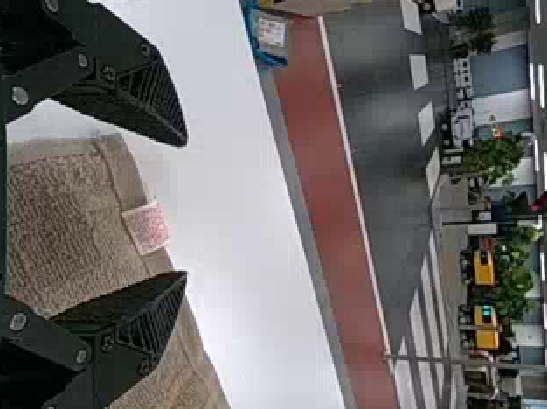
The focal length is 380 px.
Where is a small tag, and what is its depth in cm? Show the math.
Location: (144, 217)
Endpoints: (139, 207), (156, 248)
Span in pixels = sqrt((156 - 139)^2 + (248 - 207)^2) = 44 px
Physical span ≈ 2.5 cm
Distance from the camera = focal length * physical span / span in pixels = 380 * 2.5 / 44 = 21.6 cm
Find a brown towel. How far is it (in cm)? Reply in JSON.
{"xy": [74, 186], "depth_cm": 18.3}
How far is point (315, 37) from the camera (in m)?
2.585
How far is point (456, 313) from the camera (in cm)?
773.6
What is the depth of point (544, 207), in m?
5.824
